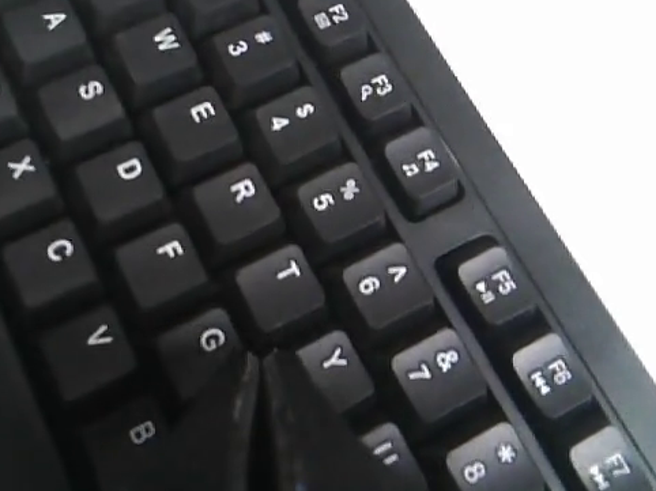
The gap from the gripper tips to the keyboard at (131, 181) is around 55 mm.
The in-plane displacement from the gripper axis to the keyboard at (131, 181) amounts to 25 mm left and 40 mm up.
